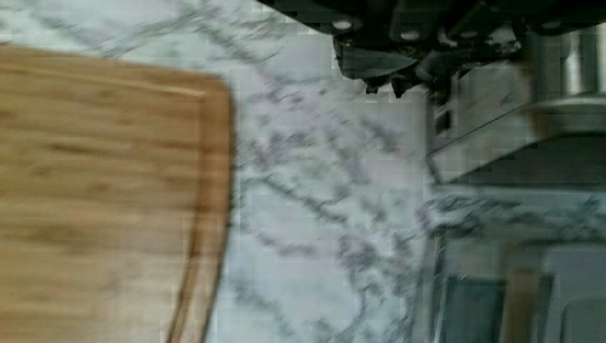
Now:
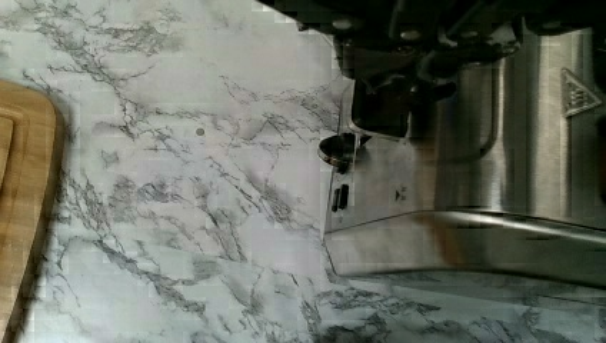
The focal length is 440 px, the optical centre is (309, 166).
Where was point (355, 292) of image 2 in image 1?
[453, 198]
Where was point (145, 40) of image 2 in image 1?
[272, 28]
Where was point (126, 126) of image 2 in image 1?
[270, 94]
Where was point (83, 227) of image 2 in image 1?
[253, 172]
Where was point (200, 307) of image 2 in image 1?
[343, 219]
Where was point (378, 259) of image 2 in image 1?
[486, 153]
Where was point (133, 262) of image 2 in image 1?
[291, 192]
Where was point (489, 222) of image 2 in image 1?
[572, 103]
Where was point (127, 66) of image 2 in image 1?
[264, 49]
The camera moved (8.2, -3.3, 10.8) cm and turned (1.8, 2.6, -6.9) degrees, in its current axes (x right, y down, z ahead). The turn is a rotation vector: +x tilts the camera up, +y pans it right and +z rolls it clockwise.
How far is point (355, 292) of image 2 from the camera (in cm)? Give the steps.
Match in image 1: (453, 198)
Lens distortion: small
With the camera's turn undone = (453, 198) rotated by (-1.8, -2.6, 6.9) degrees = (426, 227)
Shift in x = 426 − 355 = 71 px
Pixels from centre = 426 − 309 = 117 px
Depth = (focal length × move right − pixels from centre × move ahead) ÷ shift = (440 × 8.2 − 117 × 10.8) ÷ 71 = (3608 − 1263.6) ÷ 71 = 2344.4 ÷ 71 = 33.0 cm
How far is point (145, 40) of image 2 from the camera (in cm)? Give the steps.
Match in image 1: (272, 28)
Lens distortion: small
With the camera's turn undone = (272, 28) rotated by (-1.8, -2.6, 6.9) degrees = (268, 38)
Shift in x = 268 − 145 = 123 px
Pixels from centre = 268 − 309 = -41 px
Depth = (focal length × move right − pixels from centre × move ahead) ÷ shift = (440 × 8.2 − (-41) × 10.8) ÷ 123 = (3608 − (-442.8)) ÷ 123 = 4050.8 ÷ 123 = 32.9 cm
